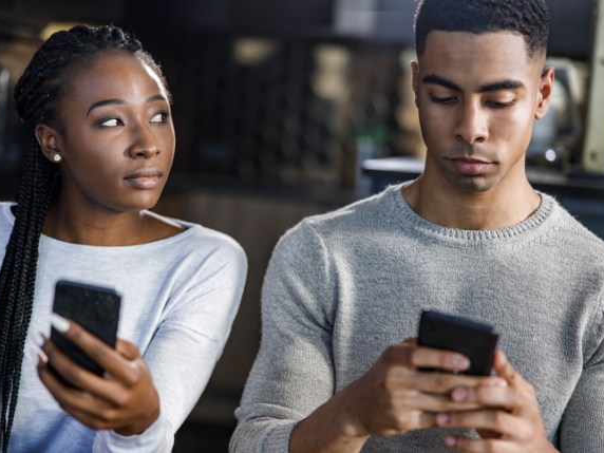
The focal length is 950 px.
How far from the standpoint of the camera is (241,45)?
16.5 feet

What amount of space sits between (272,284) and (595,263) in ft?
1.70

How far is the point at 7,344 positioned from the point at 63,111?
0.40 m

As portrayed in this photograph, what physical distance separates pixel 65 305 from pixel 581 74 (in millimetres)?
3725

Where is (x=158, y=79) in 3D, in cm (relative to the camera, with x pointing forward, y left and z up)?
(159, 24, 25)

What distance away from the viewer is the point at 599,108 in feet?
8.63

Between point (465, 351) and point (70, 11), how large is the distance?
319 centimetres

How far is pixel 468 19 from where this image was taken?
1.44m

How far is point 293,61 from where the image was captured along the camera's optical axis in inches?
195

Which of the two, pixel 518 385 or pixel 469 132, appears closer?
pixel 518 385

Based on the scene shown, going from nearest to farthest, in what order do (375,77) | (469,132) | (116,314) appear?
(116,314) < (469,132) < (375,77)

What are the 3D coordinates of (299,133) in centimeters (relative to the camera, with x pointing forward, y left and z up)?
(497, 1, 49)

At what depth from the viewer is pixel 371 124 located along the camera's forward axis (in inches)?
192

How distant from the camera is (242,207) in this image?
14.0 feet

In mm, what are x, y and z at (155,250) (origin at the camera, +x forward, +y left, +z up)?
(1629, 252, -42)

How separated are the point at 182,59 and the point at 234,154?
60cm

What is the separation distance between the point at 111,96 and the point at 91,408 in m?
0.62

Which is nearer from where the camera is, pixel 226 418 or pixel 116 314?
pixel 116 314

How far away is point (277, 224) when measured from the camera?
422 centimetres

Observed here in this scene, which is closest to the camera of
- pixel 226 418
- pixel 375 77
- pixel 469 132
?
pixel 469 132

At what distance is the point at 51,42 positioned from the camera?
164cm

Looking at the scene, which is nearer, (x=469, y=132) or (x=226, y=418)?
(x=469, y=132)

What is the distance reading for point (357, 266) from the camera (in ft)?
5.11
